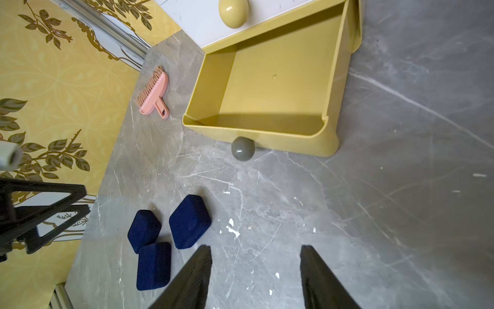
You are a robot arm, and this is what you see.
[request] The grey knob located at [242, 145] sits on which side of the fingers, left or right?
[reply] I'm going with left.
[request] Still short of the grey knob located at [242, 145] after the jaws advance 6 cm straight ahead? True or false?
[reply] true
